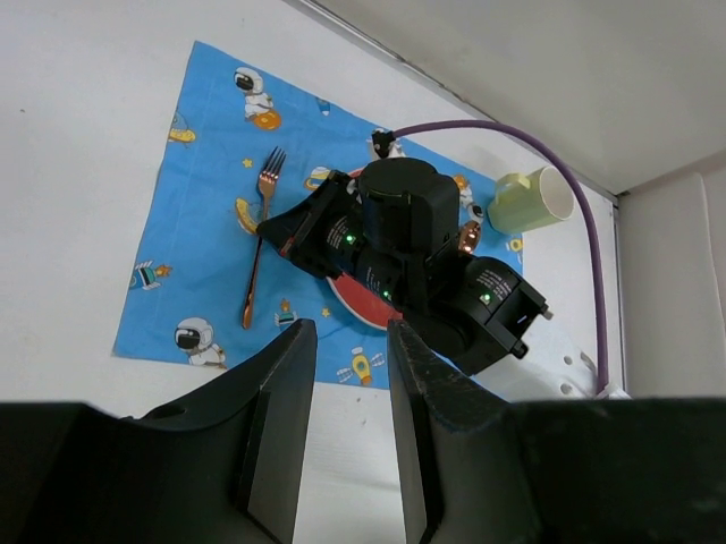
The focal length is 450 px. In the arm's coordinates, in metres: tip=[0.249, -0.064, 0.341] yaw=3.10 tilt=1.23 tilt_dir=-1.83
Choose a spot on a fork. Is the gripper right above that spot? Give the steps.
Fork: pixel (270, 170)
Spot straight below the gripper: (177, 379)
Gap right in the picture ~ 0.076 m
Gap up in the picture ~ 0.239 m
Picture right, in the arm's axes = (cos(yaw), sin(yaw)) = (cos(3.10), sin(3.10)) = (-0.999, 0.042)
Picture up, in the arm's axes = (-sin(yaw), cos(yaw)) = (-0.042, -0.999)
Move = gap right * picture right + gap up * picture up = 0.076 * (-0.999, 0.042) + 0.239 * (-0.042, -0.999) = (-0.086, -0.236) m
New position = tip + move = (0.249, -0.064) + (-0.086, -0.236) = (0.163, -0.300) m
Distance to move = sqrt((-0.086)**2 + (-0.236)**2) = 0.251 m
Lined up (within 0.02 m)? 0.251 >= 0.02, so no
